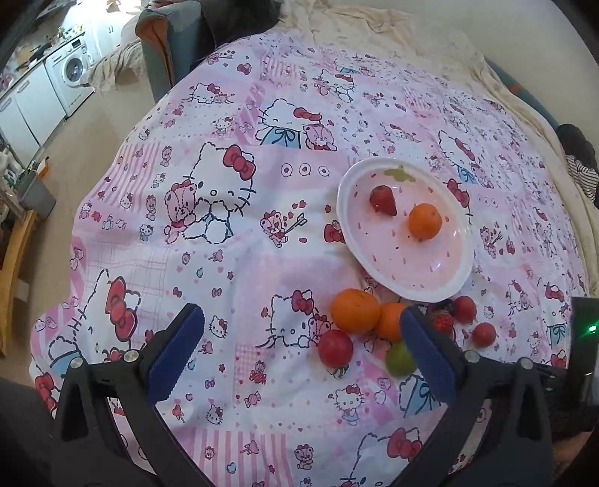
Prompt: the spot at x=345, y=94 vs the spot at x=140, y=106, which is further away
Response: The spot at x=140, y=106 sits farther back.

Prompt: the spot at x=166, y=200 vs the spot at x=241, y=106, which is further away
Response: The spot at x=241, y=106 sits farther back.

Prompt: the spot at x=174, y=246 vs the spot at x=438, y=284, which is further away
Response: The spot at x=438, y=284 sits farther back.

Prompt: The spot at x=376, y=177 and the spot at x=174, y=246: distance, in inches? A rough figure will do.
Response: Somewhere around 10 inches.

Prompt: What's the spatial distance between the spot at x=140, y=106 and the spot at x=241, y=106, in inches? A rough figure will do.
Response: 22 inches or so.

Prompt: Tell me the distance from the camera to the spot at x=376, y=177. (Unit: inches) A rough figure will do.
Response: It's 11 inches away.

